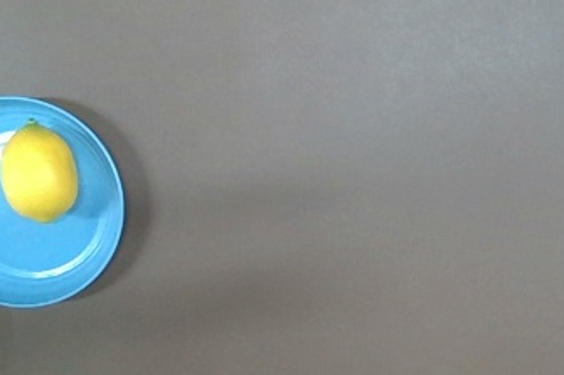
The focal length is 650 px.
> Would the claim that the lemon is larger than the blue plate seen at (7, 259) be incorrect for the real objects?
yes
> If a label said the blue plate seen at (7, 259) is shorter than the lemon, would the label be inaccurate?
yes
> Pushing it toward the image centre, which direction does the lemon go: right or left?
right
